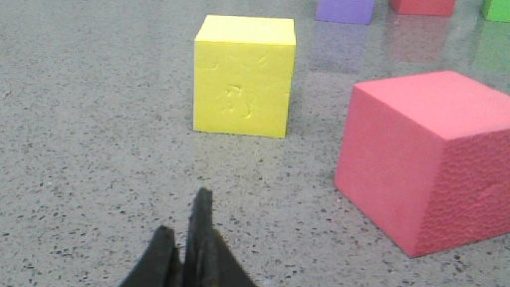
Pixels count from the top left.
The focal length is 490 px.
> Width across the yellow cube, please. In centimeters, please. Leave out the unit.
5.9
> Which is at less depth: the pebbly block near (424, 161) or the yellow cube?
pebbly block
